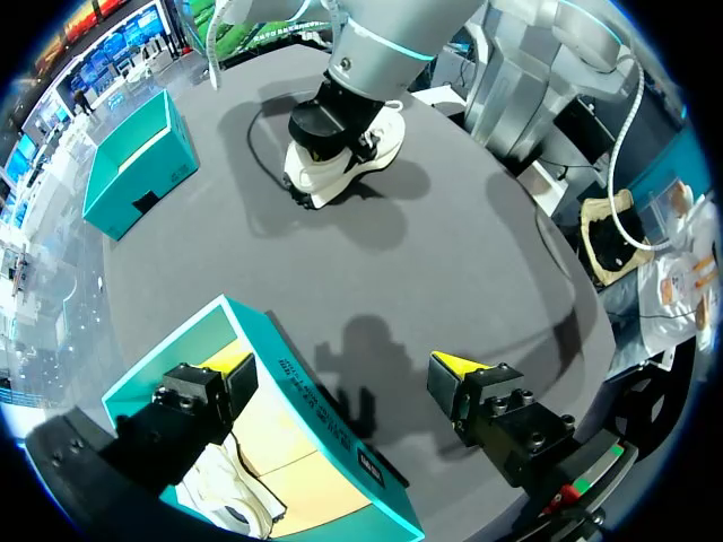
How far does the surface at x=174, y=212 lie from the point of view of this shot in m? 0.405 m.
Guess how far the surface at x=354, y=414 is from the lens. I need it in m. 0.306 m.
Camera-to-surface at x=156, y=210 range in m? 0.407 m.
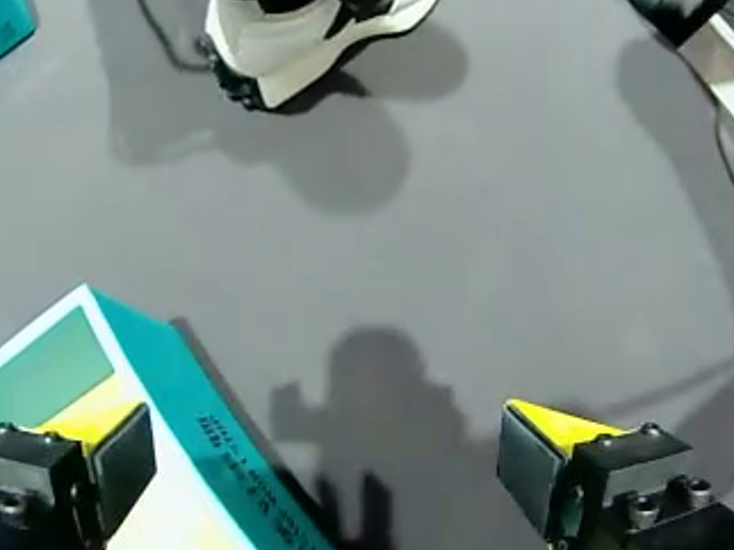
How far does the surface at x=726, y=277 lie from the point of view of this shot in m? 0.386 m.
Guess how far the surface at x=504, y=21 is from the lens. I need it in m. 0.438 m.
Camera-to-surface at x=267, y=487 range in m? 0.282 m.
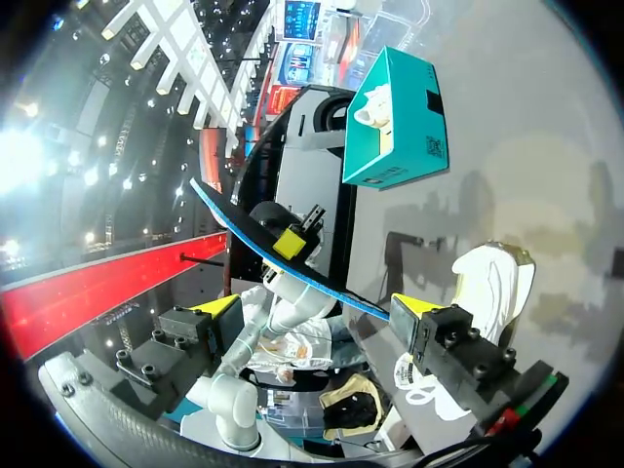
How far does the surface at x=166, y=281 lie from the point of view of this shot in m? 5.191 m.
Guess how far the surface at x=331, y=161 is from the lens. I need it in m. 2.685 m.
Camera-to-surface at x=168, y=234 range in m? 5.259 m.
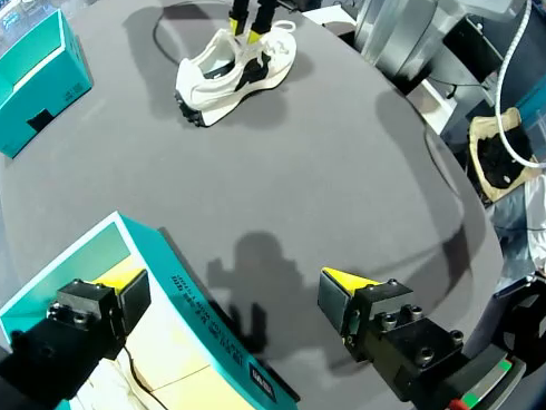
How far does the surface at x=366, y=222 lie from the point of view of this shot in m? 0.386 m.
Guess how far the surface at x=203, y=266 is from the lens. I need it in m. 0.333 m.
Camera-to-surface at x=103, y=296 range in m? 0.059 m.
